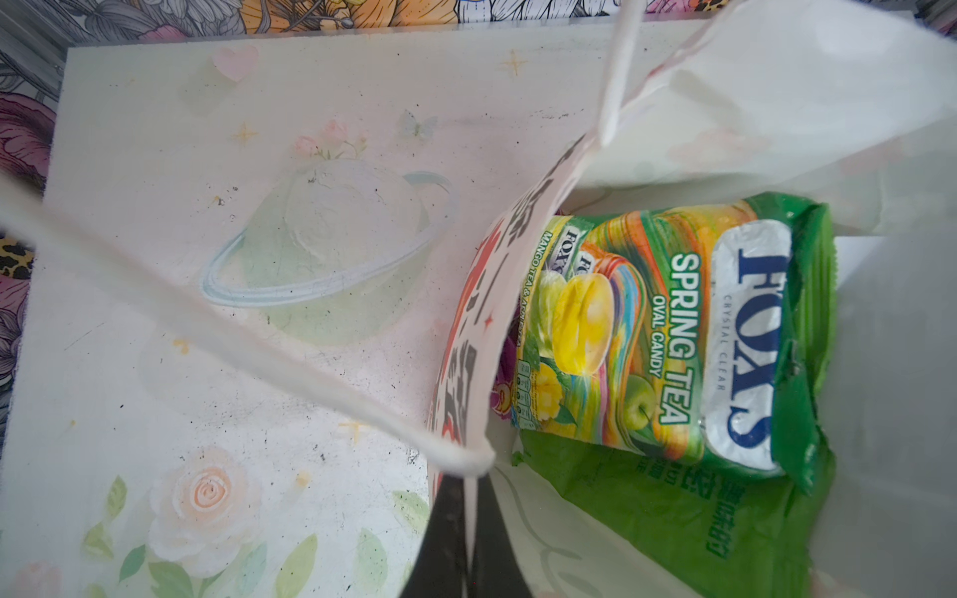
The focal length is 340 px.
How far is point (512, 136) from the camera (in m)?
0.399
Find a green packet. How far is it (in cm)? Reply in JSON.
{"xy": [673, 329], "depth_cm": 17.2}
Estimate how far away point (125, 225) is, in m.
0.355
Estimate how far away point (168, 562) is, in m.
0.295
